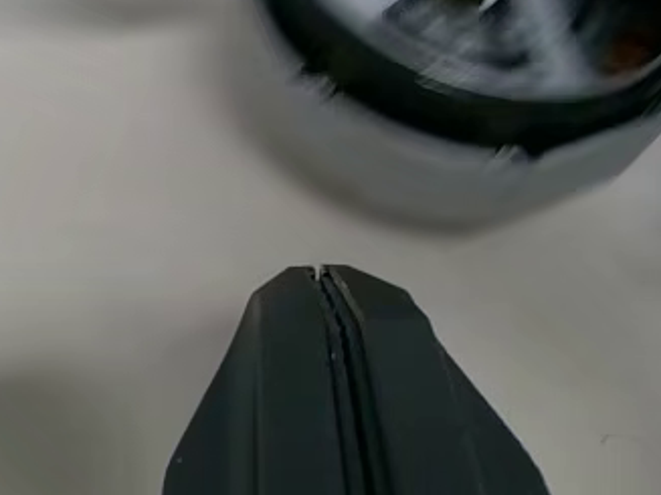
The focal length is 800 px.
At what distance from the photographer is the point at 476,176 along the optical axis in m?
0.135

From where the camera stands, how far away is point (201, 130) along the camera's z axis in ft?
0.534

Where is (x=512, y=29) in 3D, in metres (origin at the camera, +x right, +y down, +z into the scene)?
(0.029, -0.035, 0.130)

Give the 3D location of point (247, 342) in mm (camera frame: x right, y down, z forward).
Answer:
(-8, 9, 78)

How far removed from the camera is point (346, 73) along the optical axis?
0.128 meters

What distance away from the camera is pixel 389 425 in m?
0.065

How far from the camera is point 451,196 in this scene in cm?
14.2

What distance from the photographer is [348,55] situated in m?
0.127

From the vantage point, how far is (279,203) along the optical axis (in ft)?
0.507

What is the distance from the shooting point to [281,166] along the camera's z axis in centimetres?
16.1

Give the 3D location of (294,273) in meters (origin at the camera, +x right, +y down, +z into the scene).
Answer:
(-0.004, 0.003, 0.094)

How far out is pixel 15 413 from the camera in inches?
4.33
